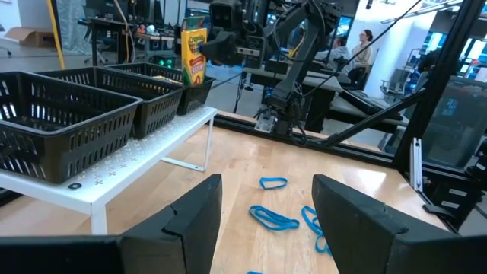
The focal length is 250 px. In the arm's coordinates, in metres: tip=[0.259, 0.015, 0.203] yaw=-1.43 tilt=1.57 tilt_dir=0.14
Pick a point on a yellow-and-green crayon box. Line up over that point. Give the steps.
Yellow-and-green crayon box: at (193, 37)
Where the gripper would land: below the picture
Error right in the picture ≈ -0.104 m
Error up in the picture ≈ 0.313 m
Picture right, in the arm's axes = (cos(yaw), sin(yaw)) = (cos(-1.43), sin(-1.43)) = (0.140, -0.990)
Picture up, in the arm's axes = (-sin(yaw), cos(yaw)) = (0.990, 0.140)
Move = error right · picture right + error up · picture up = -0.104 · (0.140, -0.990) + 0.313 · (0.990, 0.140) = (0.295, 0.147) m
New position = tip + move = (0.259, 0.015) + (0.295, 0.147) = (0.554, 0.162) m
Distance to move = √(0.295² + 0.147²) = 0.330 m
Lined up already (within 0.02 m)? 0.330 ≥ 0.02, so no
